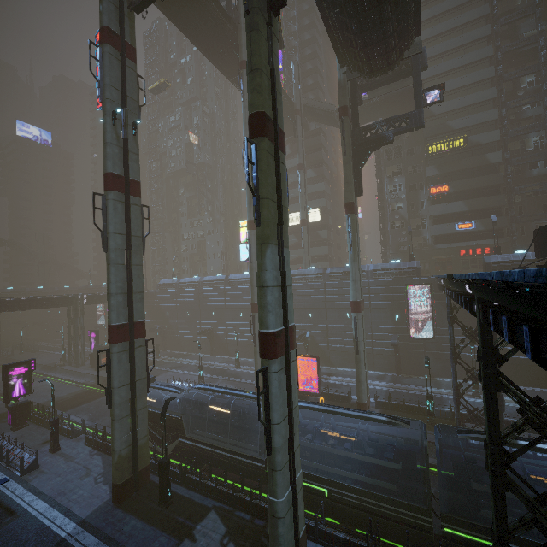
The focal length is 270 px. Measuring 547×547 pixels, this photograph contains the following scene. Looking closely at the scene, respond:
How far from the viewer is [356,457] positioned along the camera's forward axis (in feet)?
44.2

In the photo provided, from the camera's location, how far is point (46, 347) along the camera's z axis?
2515 inches

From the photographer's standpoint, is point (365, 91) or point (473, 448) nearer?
point (473, 448)

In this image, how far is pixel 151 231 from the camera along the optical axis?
74188 mm

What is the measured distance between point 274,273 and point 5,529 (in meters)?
19.7

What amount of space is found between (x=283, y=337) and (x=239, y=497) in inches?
404

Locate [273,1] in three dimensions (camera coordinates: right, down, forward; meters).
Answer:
(-0.02, -11.58, 11.63)

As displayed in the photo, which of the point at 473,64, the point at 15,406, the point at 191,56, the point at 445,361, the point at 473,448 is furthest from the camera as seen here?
the point at 191,56

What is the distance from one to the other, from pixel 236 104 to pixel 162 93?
66.6 ft

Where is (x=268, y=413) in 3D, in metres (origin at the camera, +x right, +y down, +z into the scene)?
(-0.18, 5.48, 10.72)

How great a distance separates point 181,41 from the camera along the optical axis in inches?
2876

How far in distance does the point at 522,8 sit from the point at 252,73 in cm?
5382

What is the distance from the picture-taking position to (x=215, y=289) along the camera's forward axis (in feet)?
159

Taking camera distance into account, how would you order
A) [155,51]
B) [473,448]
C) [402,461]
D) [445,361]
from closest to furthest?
[402,461], [473,448], [445,361], [155,51]

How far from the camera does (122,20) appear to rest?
17375mm

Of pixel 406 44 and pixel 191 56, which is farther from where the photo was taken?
pixel 191 56

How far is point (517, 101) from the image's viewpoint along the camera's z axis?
37.6 metres

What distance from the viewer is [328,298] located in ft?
127

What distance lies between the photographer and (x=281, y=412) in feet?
36.1

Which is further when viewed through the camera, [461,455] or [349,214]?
[349,214]

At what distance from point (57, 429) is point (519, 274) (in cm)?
2936

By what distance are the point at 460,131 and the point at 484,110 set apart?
11.7ft

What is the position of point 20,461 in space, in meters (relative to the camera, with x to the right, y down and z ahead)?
(-17.11, 12.73, 18.47)
